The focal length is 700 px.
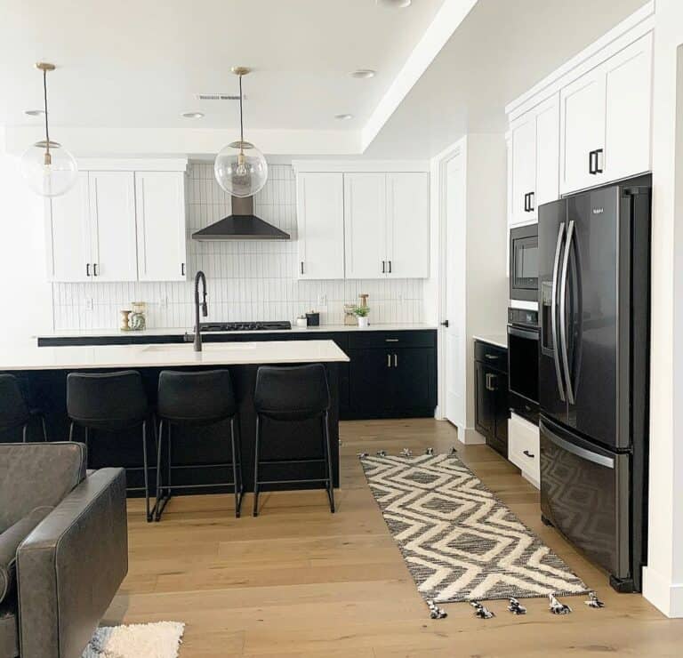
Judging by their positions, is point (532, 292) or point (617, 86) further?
point (532, 292)

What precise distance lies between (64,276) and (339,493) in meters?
3.62

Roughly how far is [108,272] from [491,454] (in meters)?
3.84

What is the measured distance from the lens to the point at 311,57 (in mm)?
4227

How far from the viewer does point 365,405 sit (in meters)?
6.70

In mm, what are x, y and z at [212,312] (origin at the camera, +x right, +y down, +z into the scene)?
(-1313, -167, 7105)

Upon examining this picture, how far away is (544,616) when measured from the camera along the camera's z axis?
2857 millimetres

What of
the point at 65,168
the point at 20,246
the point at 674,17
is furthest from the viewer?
the point at 20,246

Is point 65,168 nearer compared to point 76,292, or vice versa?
point 65,168

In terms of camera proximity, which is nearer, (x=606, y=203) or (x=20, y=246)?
(x=606, y=203)

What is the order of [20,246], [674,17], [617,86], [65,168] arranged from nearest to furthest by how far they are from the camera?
[674,17]
[617,86]
[65,168]
[20,246]

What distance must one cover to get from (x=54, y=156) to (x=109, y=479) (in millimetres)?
2022

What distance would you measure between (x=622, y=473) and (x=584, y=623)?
63cm

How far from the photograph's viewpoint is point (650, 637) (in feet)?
8.79

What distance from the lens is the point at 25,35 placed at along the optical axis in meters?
3.79

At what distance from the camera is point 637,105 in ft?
10.3

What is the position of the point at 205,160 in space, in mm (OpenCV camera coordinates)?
(-1293, -1607, 6680)

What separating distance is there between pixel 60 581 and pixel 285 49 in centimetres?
311

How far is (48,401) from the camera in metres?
4.39

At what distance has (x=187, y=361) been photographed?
420 centimetres

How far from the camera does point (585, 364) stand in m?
3.17

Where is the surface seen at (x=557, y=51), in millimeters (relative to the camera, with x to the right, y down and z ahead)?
(1114, -1435, 3617)

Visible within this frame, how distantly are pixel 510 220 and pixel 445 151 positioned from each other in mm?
1529
